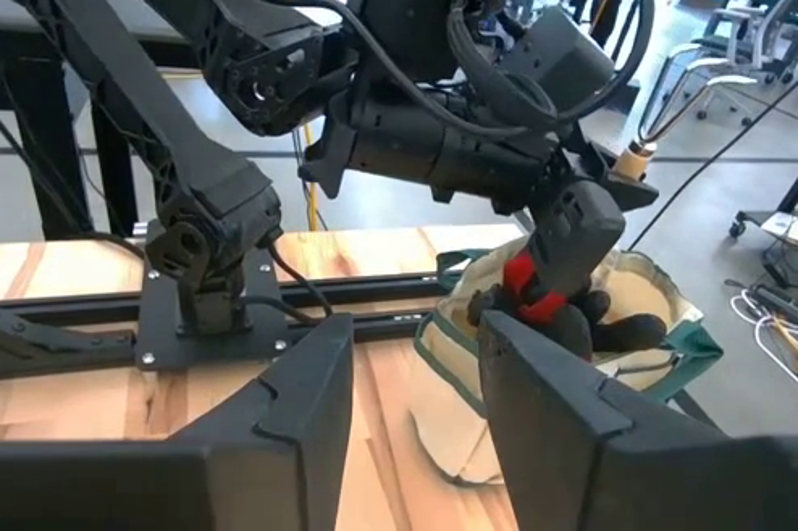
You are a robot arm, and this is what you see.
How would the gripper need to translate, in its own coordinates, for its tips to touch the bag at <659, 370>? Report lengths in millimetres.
right 181, down 145 and forward 199
